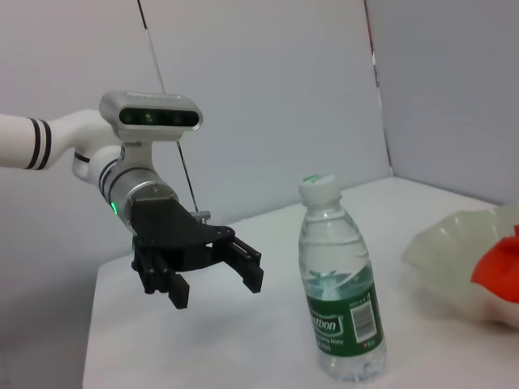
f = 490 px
Estimate the width of the white cap at x=318, y=188: is it below 1 centimetre? Answer yes or no.
=> No
As seen in the frame, should the bottle at x=336, y=271 be carried up or down to reach the white cap at x=318, y=188?
=> Up
